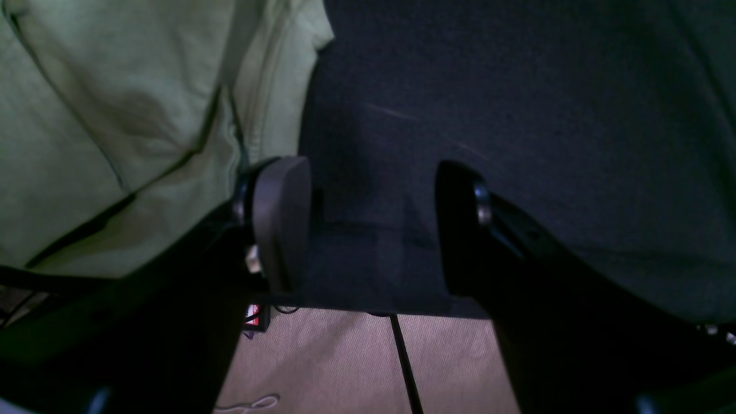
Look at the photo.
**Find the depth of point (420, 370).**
About 99.8 cm.

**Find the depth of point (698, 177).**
About 19.9 cm.

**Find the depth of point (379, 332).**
About 98.3 cm.

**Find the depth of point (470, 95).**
About 17.9 cm.

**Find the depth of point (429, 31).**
About 17.0 cm.

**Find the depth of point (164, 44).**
About 15.5 cm.

